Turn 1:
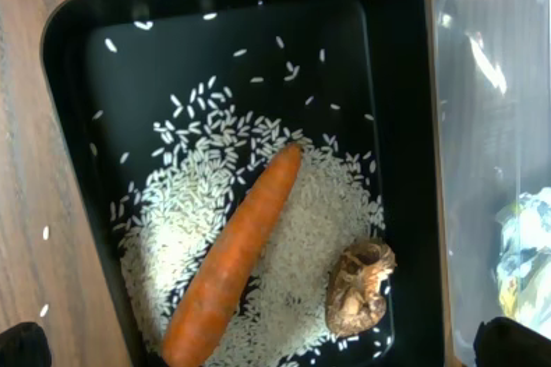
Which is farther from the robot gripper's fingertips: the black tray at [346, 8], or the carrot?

black tray

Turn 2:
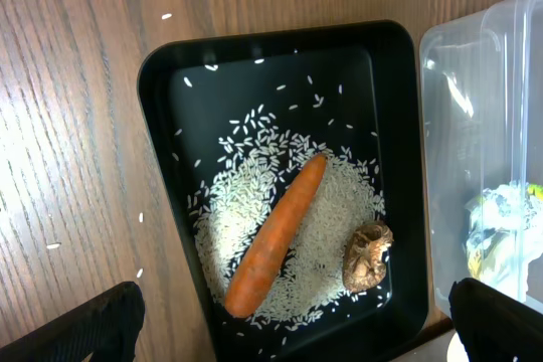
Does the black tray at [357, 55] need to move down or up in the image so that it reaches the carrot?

down

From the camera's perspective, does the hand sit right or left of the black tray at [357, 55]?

left

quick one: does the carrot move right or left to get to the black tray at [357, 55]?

right

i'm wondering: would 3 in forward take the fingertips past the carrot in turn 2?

no

